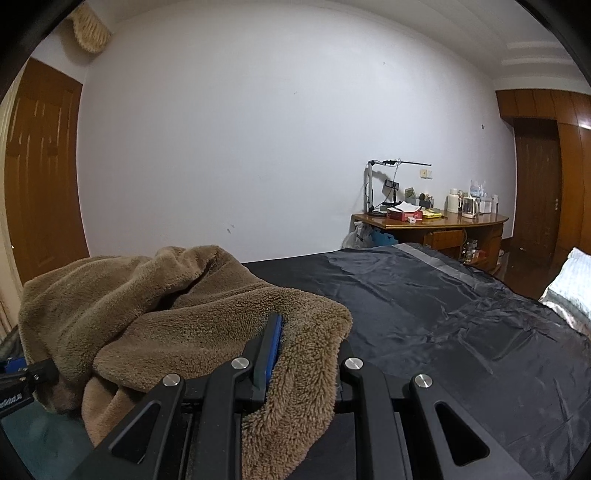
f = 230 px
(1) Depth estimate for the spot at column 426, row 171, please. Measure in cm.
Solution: 168.8
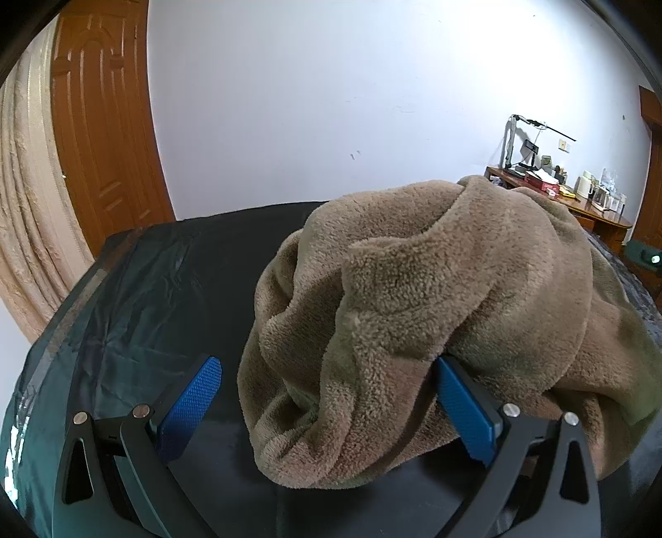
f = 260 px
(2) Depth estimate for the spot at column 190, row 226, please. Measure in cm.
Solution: 40.6
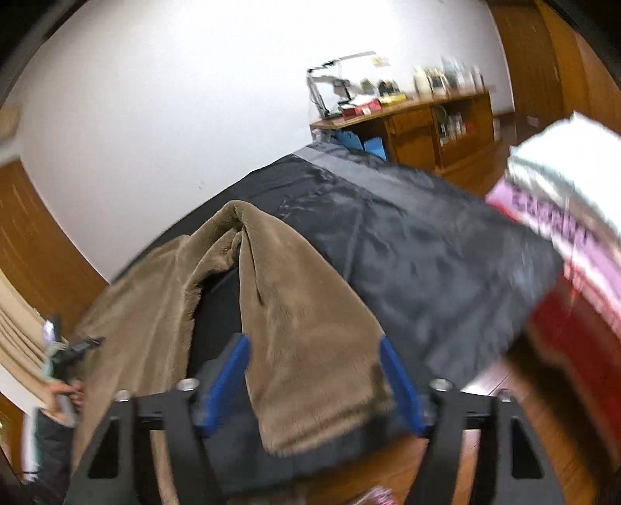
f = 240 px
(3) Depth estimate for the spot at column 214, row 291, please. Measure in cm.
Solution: 29.4
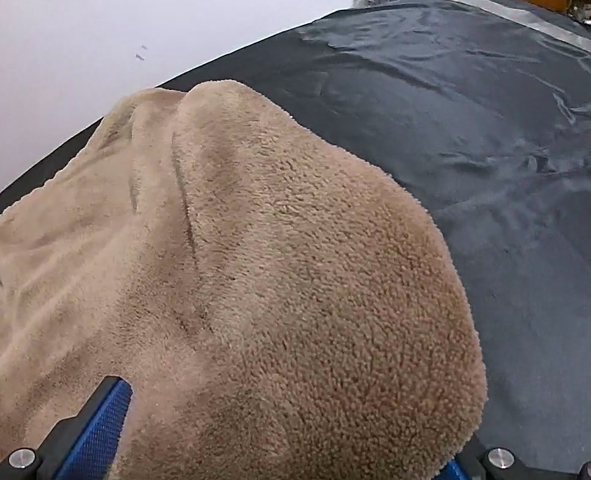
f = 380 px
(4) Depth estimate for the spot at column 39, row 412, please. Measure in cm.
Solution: 11.5
